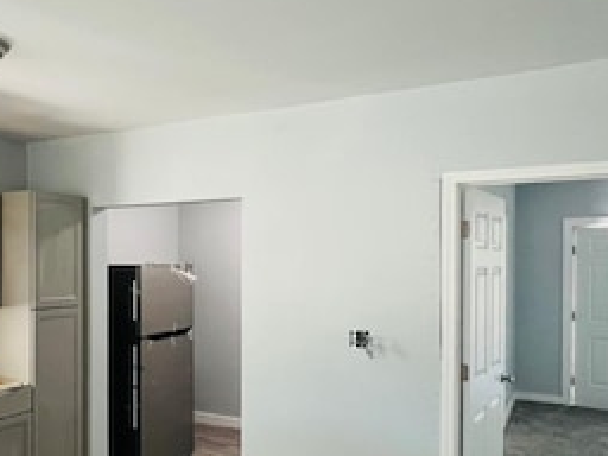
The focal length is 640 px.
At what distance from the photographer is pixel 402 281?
3.28 m

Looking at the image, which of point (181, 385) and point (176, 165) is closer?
point (176, 165)

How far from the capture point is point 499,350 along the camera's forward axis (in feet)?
12.8

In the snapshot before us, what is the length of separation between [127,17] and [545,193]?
20.5 ft

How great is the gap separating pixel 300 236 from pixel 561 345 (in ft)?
16.4

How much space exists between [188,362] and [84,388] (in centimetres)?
117

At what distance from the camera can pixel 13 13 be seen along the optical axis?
2.08m

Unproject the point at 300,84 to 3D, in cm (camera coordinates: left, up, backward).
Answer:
(4, 67, -313)

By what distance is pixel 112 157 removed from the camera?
13.2 ft

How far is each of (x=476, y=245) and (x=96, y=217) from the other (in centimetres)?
235

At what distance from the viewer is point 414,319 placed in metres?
3.24

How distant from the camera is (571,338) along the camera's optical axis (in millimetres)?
7440

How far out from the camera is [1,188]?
13.4 feet

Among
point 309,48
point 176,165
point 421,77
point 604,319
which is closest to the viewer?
point 309,48

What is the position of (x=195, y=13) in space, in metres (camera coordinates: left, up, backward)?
(0.38, 0.72, -2.19)

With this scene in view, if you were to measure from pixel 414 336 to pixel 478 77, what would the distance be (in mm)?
1234

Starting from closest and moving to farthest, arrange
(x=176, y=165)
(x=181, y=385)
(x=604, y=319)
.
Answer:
1. (x=176, y=165)
2. (x=181, y=385)
3. (x=604, y=319)

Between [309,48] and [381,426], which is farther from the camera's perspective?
[381,426]

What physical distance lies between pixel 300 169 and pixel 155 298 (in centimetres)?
177

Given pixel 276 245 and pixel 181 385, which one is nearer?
pixel 276 245

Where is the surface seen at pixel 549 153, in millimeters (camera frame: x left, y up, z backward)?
(-1031, 313, -3072)

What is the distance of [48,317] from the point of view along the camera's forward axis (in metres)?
3.75

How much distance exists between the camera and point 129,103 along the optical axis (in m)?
3.31
